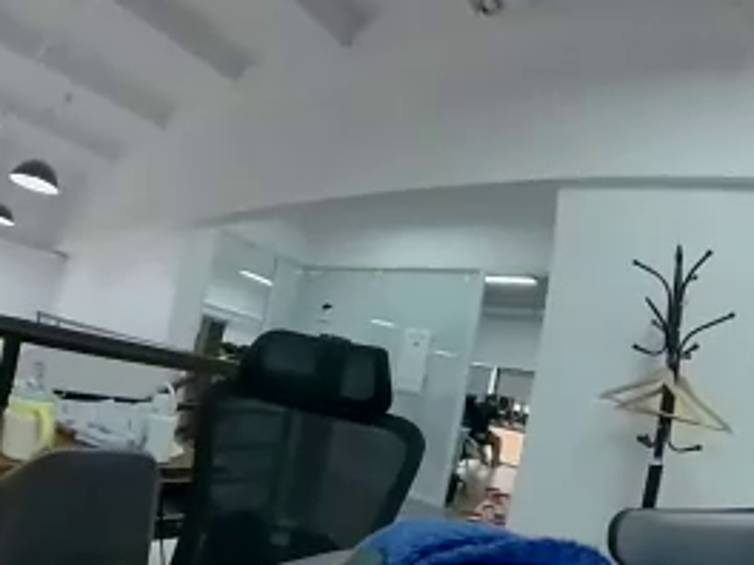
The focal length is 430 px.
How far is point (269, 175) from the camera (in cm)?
313.3
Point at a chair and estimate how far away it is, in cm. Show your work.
Pixel: (301, 463)
Edges: (194, 448), (408, 487)
Apparent span = √((408 − 194)² + (487 − 448)²) = 218 px
Real span ≈ 49.4 cm
Depth = focal length × real span / apparent span = 430 × 49.4 / 218 = 97.4 cm
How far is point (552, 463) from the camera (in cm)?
175.0
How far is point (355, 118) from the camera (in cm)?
273.9
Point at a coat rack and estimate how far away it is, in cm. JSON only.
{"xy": [681, 346], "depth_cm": 135.0}
